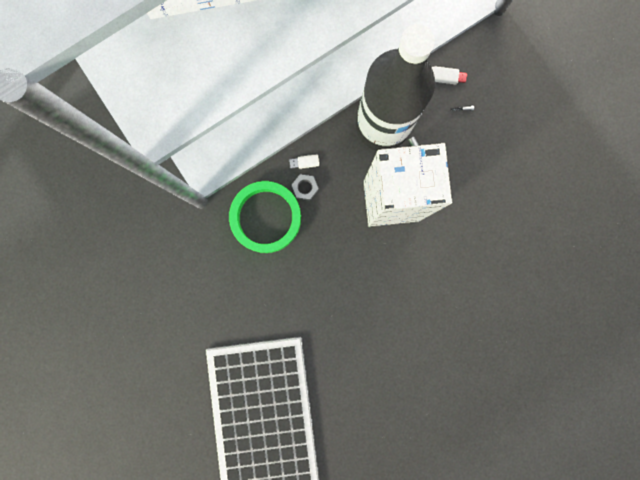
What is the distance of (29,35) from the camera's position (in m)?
0.320

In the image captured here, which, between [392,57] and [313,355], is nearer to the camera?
[392,57]

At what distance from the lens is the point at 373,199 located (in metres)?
0.718

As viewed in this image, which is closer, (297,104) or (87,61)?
(87,61)

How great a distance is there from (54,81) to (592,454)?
912 mm

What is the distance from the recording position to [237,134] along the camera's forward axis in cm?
81.8

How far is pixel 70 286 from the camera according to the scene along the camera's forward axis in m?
0.818

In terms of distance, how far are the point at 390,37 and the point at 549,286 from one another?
41.2 cm

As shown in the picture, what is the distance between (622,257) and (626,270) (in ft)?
0.062

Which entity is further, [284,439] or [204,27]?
[284,439]

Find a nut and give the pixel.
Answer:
[303,179]

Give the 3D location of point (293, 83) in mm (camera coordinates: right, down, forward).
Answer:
(-37, -219, 822)

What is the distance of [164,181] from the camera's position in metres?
0.607

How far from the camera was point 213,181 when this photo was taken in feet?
2.670

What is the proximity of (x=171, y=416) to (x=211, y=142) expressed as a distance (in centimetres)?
38.2

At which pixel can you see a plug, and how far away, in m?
(448, 75), 0.825 m

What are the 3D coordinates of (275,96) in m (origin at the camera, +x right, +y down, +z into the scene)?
(-0.062, -0.200, 0.821)

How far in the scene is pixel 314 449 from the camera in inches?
31.20

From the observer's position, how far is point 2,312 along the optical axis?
2.678 feet
